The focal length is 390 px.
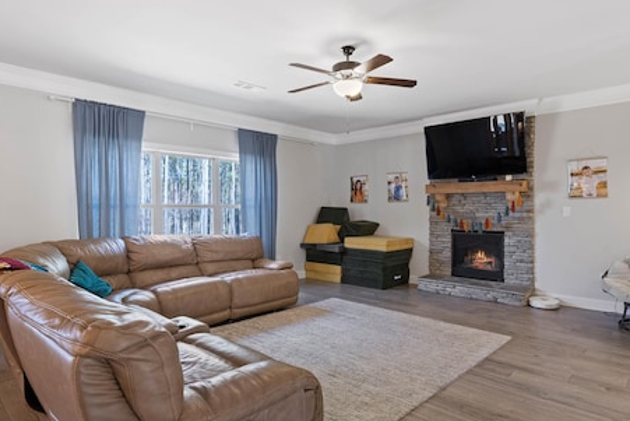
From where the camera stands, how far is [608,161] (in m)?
4.52

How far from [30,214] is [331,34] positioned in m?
3.55

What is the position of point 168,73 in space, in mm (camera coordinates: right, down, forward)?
(-1517, -1422, 4132)

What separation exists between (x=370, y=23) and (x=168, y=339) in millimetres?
2614

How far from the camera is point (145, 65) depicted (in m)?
3.90

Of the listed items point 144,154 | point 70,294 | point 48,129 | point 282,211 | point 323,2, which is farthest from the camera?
point 282,211

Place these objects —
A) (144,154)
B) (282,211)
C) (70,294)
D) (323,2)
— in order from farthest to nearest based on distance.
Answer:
1. (282,211)
2. (144,154)
3. (323,2)
4. (70,294)

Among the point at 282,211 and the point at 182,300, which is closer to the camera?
the point at 182,300

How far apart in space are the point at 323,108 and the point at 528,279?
366 centimetres

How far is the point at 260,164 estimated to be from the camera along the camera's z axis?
6155 millimetres

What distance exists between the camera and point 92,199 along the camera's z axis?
14.6ft

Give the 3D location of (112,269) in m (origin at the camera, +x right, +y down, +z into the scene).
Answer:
(-2.05, 0.60, 4.03)

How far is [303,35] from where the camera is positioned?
3154mm

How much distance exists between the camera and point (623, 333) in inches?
145

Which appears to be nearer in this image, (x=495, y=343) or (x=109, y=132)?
(x=495, y=343)

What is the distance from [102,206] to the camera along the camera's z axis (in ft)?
14.9

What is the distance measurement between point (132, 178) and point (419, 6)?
147 inches

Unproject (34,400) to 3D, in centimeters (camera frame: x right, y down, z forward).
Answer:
(-148, 101, 210)

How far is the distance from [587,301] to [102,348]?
5.35 meters

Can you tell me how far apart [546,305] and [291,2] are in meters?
4.37

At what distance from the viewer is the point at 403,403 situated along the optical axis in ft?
8.09

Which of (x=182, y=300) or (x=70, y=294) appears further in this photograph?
(x=182, y=300)

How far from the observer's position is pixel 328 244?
6.61 meters
